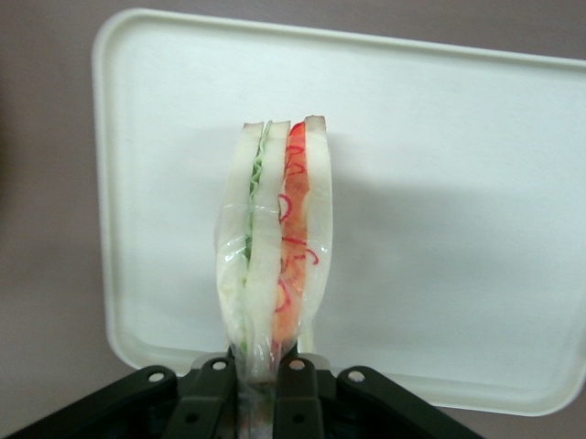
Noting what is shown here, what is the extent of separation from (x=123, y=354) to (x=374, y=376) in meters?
0.25

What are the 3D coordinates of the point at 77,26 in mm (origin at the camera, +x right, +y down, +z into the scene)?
(-141, -128, 229)

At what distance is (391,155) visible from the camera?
244 mm

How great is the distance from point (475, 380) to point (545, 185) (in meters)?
0.17

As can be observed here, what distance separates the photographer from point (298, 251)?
148 millimetres

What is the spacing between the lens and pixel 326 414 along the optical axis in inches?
4.22

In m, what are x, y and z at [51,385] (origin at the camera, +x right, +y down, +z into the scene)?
(-0.216, 0.143, 0.313)

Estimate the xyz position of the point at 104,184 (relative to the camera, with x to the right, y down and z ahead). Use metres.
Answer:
(-0.138, -0.029, 0.256)

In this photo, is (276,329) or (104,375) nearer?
(276,329)

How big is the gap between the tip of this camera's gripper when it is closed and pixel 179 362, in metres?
0.17

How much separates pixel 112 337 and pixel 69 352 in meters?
0.05

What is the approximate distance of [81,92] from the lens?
24.0 cm

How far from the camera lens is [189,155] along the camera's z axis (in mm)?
249

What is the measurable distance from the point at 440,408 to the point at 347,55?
0.967 feet

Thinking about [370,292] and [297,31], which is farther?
[370,292]

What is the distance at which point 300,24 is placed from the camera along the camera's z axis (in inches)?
8.79

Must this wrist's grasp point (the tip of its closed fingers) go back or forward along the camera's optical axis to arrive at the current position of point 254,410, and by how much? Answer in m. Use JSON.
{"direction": "back", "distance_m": 0.039}

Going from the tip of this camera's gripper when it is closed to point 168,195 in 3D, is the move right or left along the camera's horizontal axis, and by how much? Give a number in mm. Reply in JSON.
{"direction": "left", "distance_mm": 80}

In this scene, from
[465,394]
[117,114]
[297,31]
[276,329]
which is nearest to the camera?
[276,329]

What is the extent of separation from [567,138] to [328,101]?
6.41 inches

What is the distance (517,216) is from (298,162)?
176mm

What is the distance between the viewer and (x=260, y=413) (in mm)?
124

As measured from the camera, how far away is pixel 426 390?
29.9 centimetres

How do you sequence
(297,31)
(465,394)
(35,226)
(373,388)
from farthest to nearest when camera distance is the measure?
(465,394)
(35,226)
(297,31)
(373,388)

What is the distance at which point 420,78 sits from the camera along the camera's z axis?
0.23m

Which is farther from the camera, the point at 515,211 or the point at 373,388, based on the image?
the point at 515,211

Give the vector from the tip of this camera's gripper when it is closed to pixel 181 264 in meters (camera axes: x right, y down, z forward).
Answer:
(-0.076, -0.021, 0.110)
